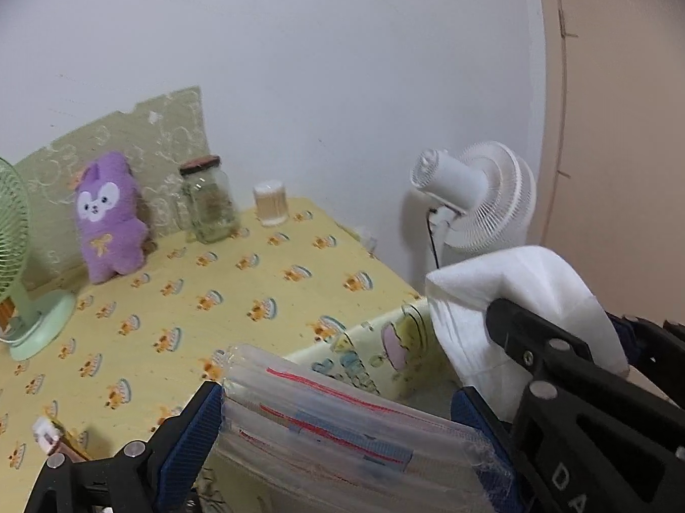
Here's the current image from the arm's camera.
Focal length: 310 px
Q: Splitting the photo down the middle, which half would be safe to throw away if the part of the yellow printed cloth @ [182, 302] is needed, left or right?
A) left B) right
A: B
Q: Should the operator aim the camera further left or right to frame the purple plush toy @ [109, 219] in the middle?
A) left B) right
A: A
